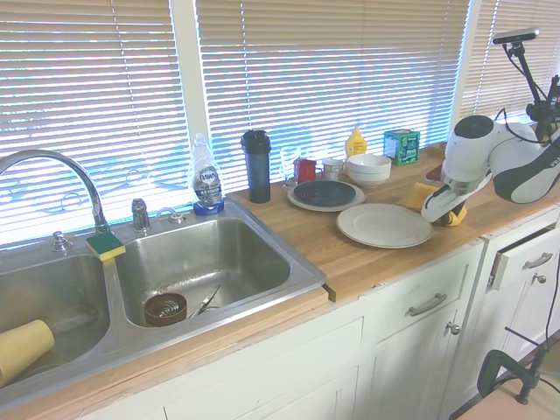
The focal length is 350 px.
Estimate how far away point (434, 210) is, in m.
0.832
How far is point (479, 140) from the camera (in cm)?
69.1
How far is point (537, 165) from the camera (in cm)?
63.2
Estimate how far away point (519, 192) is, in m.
0.669
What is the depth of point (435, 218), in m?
0.864
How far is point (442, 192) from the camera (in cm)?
82.1
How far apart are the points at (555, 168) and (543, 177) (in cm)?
2.2
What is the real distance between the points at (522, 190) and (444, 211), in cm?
21.3
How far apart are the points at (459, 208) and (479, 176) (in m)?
0.176
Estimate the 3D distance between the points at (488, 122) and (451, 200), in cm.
21.9
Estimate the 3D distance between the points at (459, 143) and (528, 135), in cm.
13.3
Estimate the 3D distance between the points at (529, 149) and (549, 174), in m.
0.068
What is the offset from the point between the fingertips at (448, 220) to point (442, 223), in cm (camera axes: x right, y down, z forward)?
-2.7, 0.7, -2.1
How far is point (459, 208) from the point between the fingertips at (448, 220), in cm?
5.6
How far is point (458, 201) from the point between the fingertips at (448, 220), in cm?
11.7
